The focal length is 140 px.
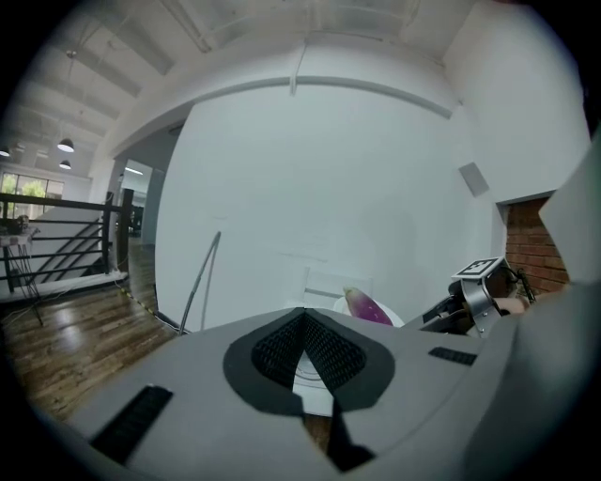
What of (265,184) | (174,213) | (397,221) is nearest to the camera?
(397,221)

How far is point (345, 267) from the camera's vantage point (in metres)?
0.702

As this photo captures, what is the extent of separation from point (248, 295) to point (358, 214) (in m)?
0.767

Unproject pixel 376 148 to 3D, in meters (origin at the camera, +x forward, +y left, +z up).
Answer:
(0.677, -0.424, 0.518)

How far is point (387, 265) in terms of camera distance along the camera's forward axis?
67.1 cm

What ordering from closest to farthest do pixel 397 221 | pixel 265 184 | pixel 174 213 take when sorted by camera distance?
1. pixel 397 221
2. pixel 265 184
3. pixel 174 213

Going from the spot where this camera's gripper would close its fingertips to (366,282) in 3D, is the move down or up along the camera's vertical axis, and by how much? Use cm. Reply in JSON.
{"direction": "down", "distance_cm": 16.8}

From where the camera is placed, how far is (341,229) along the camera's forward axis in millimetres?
708

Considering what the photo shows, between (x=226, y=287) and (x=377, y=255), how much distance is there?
0.900 metres

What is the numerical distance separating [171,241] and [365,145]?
150.9 cm

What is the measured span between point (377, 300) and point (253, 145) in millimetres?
1172

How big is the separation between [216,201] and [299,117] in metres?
0.750

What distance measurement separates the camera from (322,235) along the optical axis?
2.366ft

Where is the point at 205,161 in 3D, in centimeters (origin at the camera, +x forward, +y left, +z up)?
(83.4, 70.0, 56.6)

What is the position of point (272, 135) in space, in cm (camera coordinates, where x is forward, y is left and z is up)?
(75.9, 18.1, 64.5)

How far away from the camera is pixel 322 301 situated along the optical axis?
68.9 centimetres

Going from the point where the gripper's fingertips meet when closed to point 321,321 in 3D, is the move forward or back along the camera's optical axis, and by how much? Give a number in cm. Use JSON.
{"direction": "back", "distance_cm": 2.4}

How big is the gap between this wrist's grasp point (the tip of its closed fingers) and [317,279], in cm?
61.9

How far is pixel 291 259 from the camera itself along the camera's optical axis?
74.2cm

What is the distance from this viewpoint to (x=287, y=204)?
2.452ft

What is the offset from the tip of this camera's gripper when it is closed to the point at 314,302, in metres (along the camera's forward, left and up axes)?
(0.587, -0.055, -0.278)

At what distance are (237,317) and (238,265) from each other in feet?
1.131

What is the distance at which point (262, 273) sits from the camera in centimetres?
76.5

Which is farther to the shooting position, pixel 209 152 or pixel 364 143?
pixel 209 152

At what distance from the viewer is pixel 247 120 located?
2.578ft

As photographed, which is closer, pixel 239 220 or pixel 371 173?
pixel 371 173

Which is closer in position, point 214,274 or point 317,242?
point 317,242
